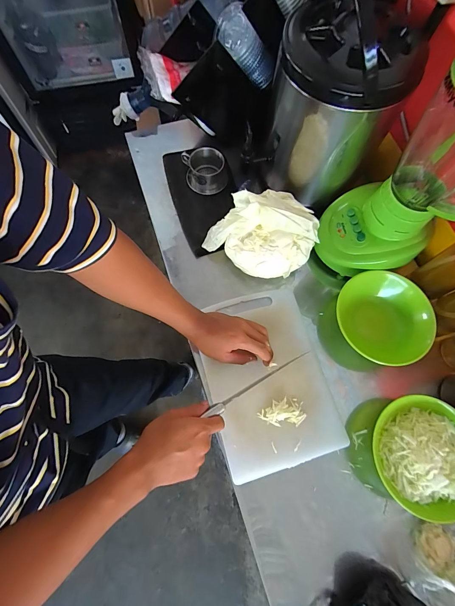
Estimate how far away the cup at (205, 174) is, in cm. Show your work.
Edges: (205, 147), (205, 195)
Real size ≈ 10.7 cm
Size in the image = 195 − 147 = 48 px
Focal length ≈ 290 px
Depth = focal length × real size / size in the image = 290 × 10.7 / 48 = 64.6 cm
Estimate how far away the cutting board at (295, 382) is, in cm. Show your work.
Edges: (235, 298), (293, 467)
Real size ≈ 32.2 cm
Size in the image = √((293 − 235)² + (467 − 298)²) = 179 px
Depth = focal length × real size / size in the image = 290 × 32.2 / 179 = 52.2 cm
